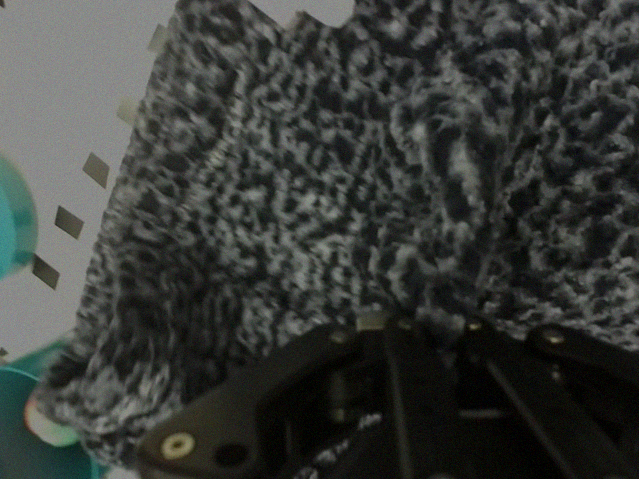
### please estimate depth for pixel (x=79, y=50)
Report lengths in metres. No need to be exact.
0.33 m

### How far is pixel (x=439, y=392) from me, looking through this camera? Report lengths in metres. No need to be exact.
0.09 m

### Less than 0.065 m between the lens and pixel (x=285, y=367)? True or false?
false

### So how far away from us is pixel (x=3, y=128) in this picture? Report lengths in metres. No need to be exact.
0.36 m

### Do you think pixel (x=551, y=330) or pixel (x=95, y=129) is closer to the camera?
pixel (x=551, y=330)

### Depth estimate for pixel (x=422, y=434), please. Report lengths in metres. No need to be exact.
0.08 m

